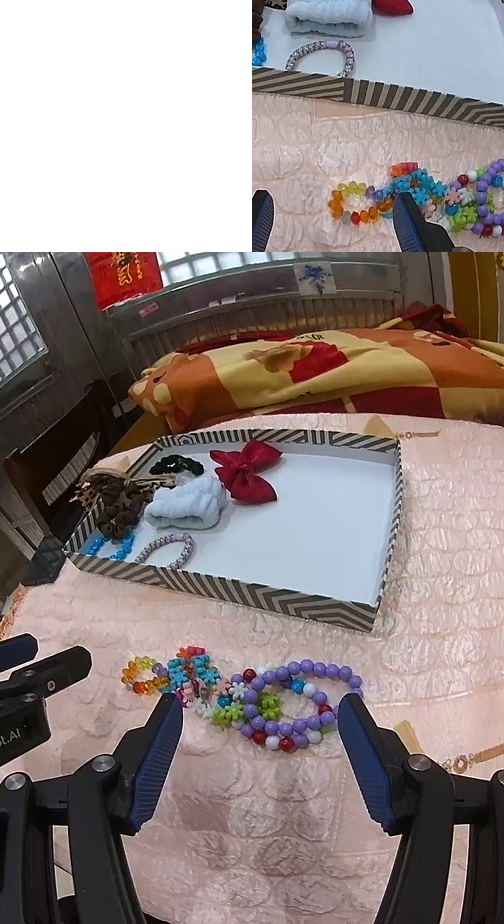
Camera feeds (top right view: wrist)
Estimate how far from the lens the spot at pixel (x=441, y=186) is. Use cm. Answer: approx. 20.4 centimeters
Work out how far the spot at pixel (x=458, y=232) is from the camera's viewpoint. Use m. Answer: approx. 0.203 meters
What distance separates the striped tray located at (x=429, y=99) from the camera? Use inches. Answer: approx. 8.6 inches
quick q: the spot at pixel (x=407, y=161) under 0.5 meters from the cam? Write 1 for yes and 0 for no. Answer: 1
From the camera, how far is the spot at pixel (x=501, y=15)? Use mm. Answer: approx. 320 millimeters
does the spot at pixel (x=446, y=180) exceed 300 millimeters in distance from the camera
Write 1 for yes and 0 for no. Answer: 0
